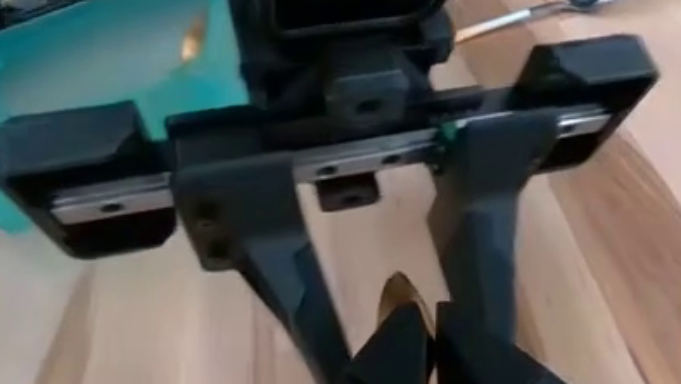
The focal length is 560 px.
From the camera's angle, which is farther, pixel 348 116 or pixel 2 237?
pixel 2 237

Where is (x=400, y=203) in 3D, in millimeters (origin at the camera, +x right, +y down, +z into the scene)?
(29, 6, 266)

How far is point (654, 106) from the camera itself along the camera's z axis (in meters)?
0.256

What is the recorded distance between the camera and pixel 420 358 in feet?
0.253

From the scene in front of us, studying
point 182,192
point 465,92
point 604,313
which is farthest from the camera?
point 604,313

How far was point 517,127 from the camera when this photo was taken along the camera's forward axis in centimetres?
15.3

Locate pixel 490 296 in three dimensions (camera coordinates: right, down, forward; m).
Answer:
(0.039, 0.028, 0.144)

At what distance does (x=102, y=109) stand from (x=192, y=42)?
24.5 cm

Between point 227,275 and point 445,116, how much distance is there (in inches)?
5.86

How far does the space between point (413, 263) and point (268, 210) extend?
0.368 ft

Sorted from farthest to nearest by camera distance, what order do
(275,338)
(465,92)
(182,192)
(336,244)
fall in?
(336,244), (275,338), (465,92), (182,192)

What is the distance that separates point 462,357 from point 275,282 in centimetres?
7.2

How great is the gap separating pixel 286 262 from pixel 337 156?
0.118 feet

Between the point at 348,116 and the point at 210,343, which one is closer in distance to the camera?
the point at 348,116

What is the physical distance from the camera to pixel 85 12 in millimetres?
374

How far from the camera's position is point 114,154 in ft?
0.457

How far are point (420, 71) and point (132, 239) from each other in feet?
0.339

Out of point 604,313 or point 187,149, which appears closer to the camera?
point 187,149

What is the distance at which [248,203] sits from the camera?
14.2 centimetres

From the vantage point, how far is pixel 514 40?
320 millimetres

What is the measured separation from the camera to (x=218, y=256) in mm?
161

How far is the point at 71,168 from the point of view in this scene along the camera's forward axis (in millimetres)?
138

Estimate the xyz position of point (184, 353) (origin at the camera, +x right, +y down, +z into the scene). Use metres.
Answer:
(-0.069, 0.072, 0.249)
